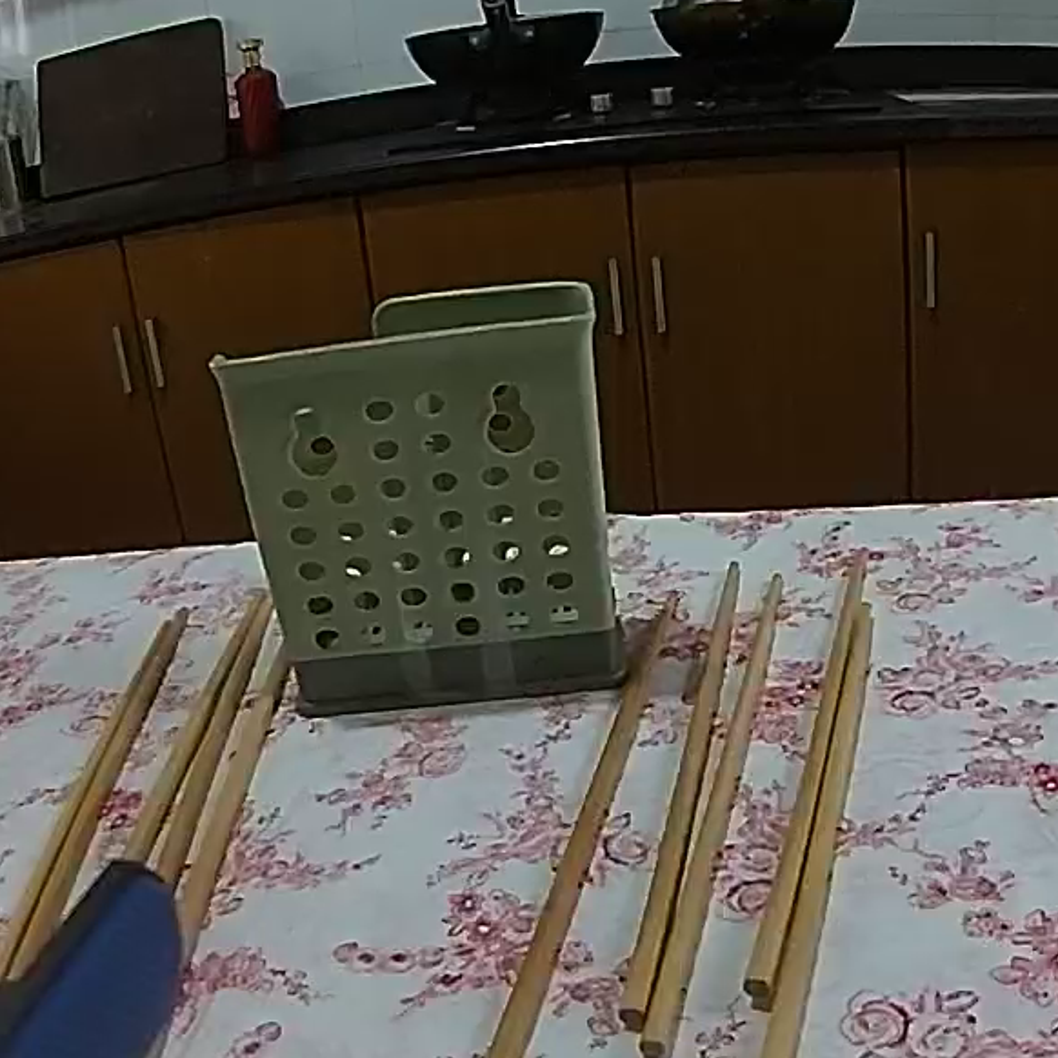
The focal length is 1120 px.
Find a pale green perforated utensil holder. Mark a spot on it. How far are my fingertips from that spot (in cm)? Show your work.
Where the fingertips would meet: at (655, 872), depth: about 12.9 cm
Pale green perforated utensil holder: at (424, 471), depth: about 38.4 cm
Forward = object depth - fingertip depth = 38.4 - 12.9 = 25.5 cm
Right of the fingertips: about -7.8 cm
Down from the fingertips: about -6.9 cm
Distance = sqrt(forward^2 + right^2 + down^2) = sqrt(25.5^2 + (-7.8)^2 + (-6.9)^2) = 27.5 cm
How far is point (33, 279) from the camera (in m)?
1.520
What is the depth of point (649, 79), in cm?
175.9
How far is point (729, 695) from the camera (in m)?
0.416
